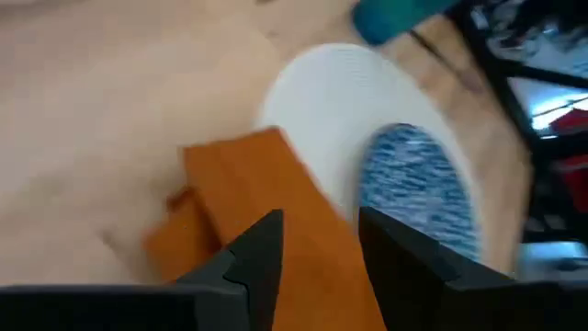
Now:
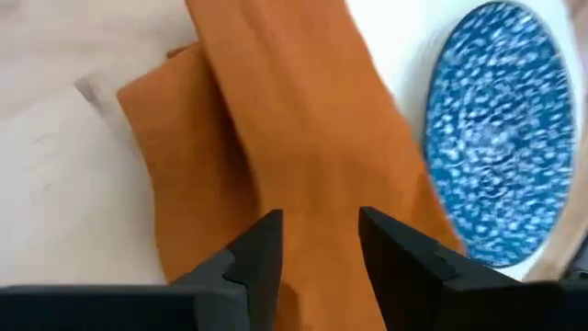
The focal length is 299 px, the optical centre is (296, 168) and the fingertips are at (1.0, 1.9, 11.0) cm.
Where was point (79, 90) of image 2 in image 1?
[98, 238]
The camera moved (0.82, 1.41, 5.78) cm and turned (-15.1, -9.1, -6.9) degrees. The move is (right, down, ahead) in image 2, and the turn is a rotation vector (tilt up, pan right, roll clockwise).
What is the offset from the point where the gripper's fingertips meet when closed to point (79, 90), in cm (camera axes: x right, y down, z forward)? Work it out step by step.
Same point in image 1: (98, 238)
Lens distortion: small
Without the rotation = (98, 238) rotated by (15.1, 9.1, 6.9) degrees = (161, 136)
Shift in x = 161 − 79 = 82 px
Pixels from centre = 161 − 296 = -135 px
Depth = (focal length × move right − pixels from centre × move ahead) ÷ shift = (299 × 0.82 − (-135) × 5.78) ÷ 82 = (245.18 − (-780.3)) ÷ 82 = 1025.48 ÷ 82 = 12.5 cm
Right of the camera = (x − centre x) × depth ÷ focal length = (79 − 296) × 12.5 ÷ 299 = -9.1 cm
Down from the camera = (y − centre y) × depth ÷ focal length = (90 − 168) × 12.5 ÷ 299 = -3.3 cm
Offset = (right, down, depth) − fingertips = (-9.1, -3.3, 12.5) − (1.0, 1.9, 11.0) = (-10.1, -5.2, 1.5) cm
Between the fingers? no
